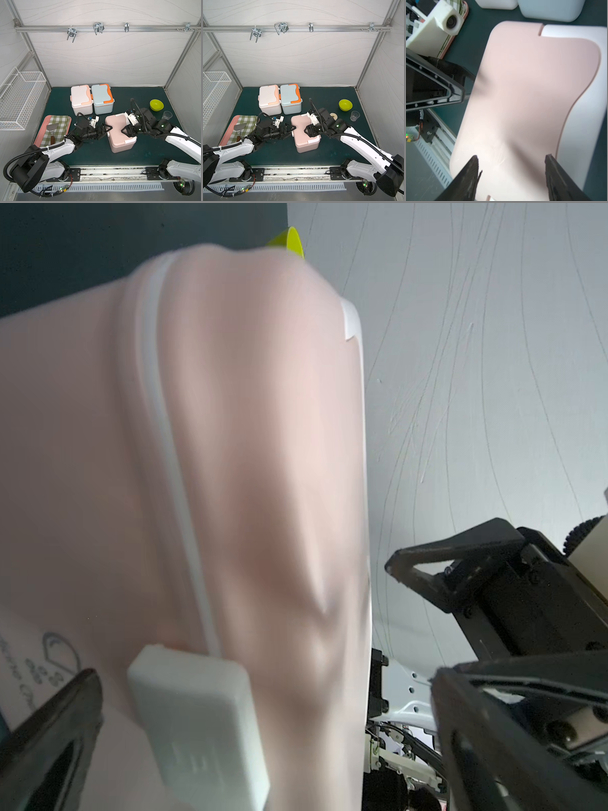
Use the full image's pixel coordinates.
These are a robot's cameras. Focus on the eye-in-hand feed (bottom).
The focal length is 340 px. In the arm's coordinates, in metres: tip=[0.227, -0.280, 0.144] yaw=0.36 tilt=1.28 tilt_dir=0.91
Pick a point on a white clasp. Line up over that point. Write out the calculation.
White clasp: pixel (199, 692)
Where the gripper would land: (39, 652)
Offset right in the image ≈ -0.013 m (as if seen from straight overhead; perspective puts the point's pixel right of the landing spot)
Offset up in the image ≈ 0.004 m
Image right, in the arm's axes = (cos(yaw), sin(yaw)) = (cos(0.36), sin(0.36)) = (0.936, 0.352)
Image up, in the arm's axes = (-sin(yaw), cos(yaw)) = (-0.352, 0.936)
Move = offset right × image right + offset up × image up = -0.013 × (0.936, 0.352) + 0.004 × (-0.352, 0.936) = (-0.014, -0.001) m
New position = tip + move = (0.227, -0.280) + (-0.014, -0.001) = (0.213, -0.281) m
Length of the move = √((-0.014)² + (-0.001)²) = 0.014 m
Lined up to begin with (within 0.02 m)? 0.014 < 0.02, so yes
